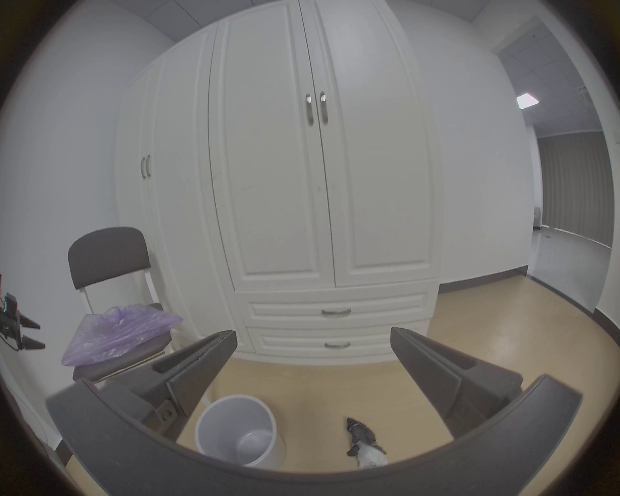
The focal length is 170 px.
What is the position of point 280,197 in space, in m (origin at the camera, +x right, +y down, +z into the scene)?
(-0.094, -0.164, 0.519)

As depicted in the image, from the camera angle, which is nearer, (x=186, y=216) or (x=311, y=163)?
(x=311, y=163)

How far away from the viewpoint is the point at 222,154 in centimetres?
49.8

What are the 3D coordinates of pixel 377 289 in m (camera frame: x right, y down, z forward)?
(0.238, 0.145, 0.555)

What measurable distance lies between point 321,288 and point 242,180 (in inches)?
18.22

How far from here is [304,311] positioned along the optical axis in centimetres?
61.5

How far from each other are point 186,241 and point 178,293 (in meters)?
0.303

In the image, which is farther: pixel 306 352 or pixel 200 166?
pixel 306 352

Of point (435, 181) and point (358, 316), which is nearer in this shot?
point (435, 181)

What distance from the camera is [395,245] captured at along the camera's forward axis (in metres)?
0.516

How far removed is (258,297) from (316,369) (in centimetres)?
45.5

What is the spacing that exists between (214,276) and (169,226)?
0.311 meters

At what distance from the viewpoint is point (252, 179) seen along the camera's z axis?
20.19 inches

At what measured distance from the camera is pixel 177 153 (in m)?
0.510

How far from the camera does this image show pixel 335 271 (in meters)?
0.564

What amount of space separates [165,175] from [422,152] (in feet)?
3.214

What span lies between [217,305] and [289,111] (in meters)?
0.807

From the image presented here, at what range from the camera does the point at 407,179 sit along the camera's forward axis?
18.02 inches

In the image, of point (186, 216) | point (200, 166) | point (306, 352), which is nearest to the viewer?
point (200, 166)

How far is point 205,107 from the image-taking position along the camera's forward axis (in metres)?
0.453

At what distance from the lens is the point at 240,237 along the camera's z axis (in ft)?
1.872

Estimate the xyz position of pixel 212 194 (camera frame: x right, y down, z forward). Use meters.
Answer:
(-0.352, -0.196, 0.539)

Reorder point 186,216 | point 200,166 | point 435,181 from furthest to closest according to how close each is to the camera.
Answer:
point 186,216 → point 200,166 → point 435,181
